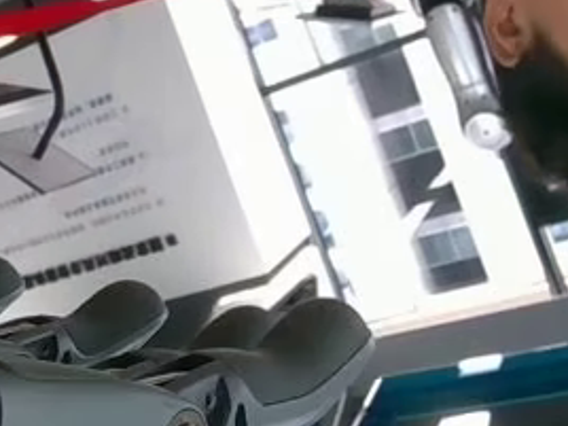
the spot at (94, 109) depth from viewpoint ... 17 ft
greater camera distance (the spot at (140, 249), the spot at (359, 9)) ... The spot at (140, 249)
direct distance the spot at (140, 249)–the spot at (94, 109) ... 3 ft
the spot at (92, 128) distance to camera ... 18 ft
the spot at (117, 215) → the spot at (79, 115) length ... 2 ft
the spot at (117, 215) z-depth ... 18 ft
